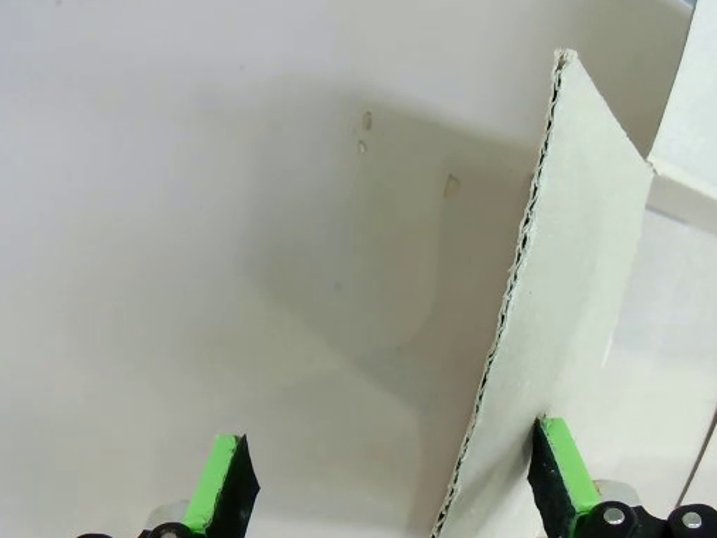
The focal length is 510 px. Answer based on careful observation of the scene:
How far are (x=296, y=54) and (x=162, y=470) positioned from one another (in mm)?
255

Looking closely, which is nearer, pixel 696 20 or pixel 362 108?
pixel 696 20

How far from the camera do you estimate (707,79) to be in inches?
6.77

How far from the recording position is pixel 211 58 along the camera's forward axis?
24.9 cm

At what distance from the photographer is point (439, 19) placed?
26.1 centimetres

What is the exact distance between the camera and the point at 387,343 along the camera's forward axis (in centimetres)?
28.9

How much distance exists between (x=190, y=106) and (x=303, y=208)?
0.269ft

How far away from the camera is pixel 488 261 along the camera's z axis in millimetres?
288

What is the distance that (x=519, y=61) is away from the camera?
0.27 metres

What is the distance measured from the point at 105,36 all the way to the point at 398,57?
162 mm

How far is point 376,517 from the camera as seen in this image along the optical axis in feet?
1.01

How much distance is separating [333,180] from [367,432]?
14.8cm

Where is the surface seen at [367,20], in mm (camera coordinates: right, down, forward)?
(5, -134, 256)

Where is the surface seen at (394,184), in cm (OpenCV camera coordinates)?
(1.9, -4.5, 27.3)

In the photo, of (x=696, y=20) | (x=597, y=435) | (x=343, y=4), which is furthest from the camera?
(x=597, y=435)

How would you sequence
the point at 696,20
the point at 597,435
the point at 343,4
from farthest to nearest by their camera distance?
the point at 597,435 > the point at 343,4 > the point at 696,20

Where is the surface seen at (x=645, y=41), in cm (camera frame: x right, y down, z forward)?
(18.8, -15.0, 27.8)

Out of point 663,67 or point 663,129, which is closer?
point 663,129

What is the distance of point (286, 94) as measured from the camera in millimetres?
258

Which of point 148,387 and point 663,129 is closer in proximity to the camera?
point 663,129

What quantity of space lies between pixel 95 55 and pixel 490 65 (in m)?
0.22

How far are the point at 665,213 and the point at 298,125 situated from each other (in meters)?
0.24

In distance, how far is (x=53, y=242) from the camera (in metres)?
0.25
